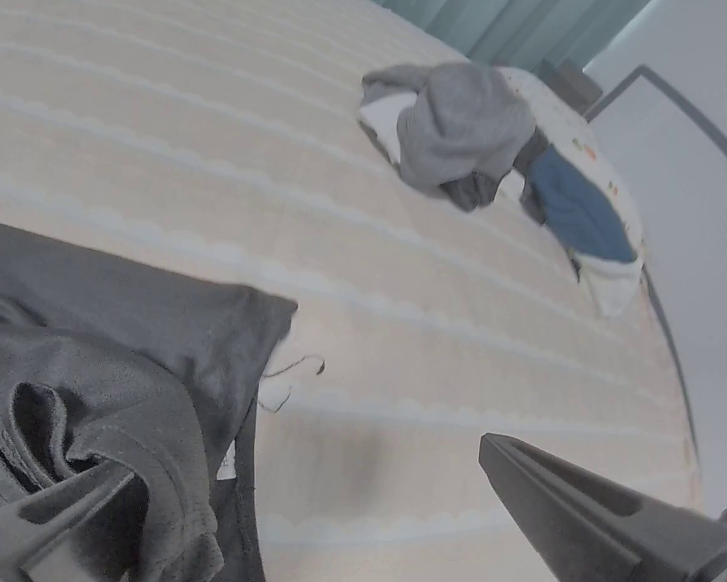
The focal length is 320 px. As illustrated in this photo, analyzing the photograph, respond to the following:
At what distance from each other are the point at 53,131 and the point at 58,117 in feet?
0.06

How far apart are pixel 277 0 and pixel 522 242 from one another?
60.8 cm

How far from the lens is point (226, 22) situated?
33.6 centimetres

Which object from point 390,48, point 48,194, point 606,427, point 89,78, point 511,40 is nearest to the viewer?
point 48,194

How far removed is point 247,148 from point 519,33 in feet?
5.18

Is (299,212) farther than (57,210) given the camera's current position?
Yes

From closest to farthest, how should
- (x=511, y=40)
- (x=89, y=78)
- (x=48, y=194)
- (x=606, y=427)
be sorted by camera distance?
(x=48, y=194)
(x=89, y=78)
(x=606, y=427)
(x=511, y=40)

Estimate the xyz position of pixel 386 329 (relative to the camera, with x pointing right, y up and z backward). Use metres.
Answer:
(0.017, -0.028, -0.235)

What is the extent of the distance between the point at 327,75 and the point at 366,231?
26.2 cm

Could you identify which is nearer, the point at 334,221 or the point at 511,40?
the point at 334,221

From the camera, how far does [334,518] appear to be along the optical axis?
0.520 feet

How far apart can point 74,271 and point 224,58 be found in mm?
301

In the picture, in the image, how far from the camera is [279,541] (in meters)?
0.14

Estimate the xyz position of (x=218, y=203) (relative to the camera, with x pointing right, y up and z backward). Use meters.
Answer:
(-0.102, 0.062, -0.207)

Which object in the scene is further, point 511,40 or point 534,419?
point 511,40

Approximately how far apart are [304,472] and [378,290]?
139mm

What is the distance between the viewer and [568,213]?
1.525 feet

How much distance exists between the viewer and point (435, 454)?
0.690 ft

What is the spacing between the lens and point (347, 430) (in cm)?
18.7

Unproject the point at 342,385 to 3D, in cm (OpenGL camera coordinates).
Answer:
(-1.3, -6.0, -19.9)

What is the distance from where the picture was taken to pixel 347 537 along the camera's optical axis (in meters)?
0.16

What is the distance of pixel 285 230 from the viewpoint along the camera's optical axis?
0.745 ft

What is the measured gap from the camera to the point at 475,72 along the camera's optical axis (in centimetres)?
32.5
